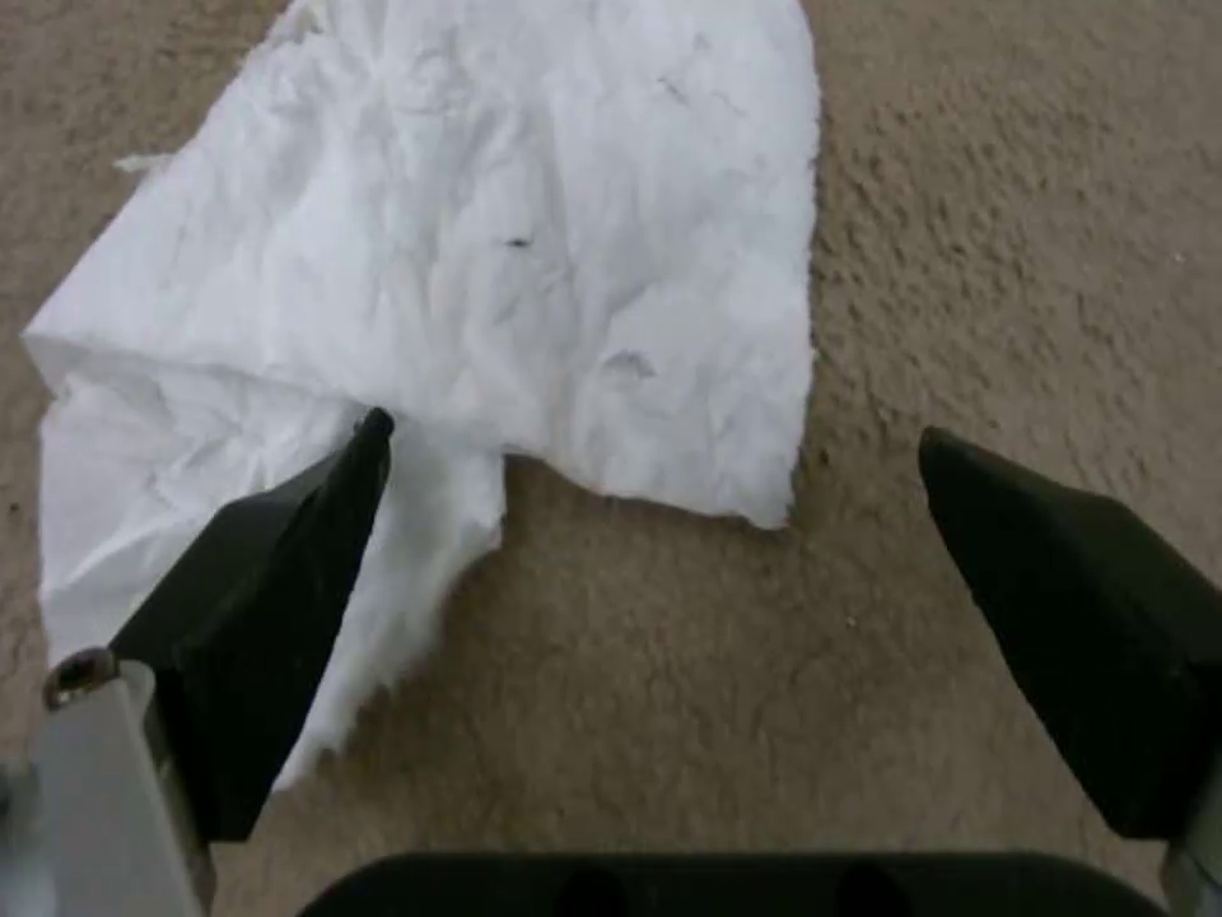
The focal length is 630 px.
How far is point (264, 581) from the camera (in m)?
0.079
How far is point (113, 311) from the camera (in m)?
0.106
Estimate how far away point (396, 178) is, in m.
0.118
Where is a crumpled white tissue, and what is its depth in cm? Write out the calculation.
Location: (511, 255)
Endpoints: (54, 398), (807, 398)
Apparent size = 807 − 54 = 753 px
Real size ≈ 13.5 cm
Depth = focal length × real size / apparent size = 630 × 13.5 / 753 = 11.3 cm
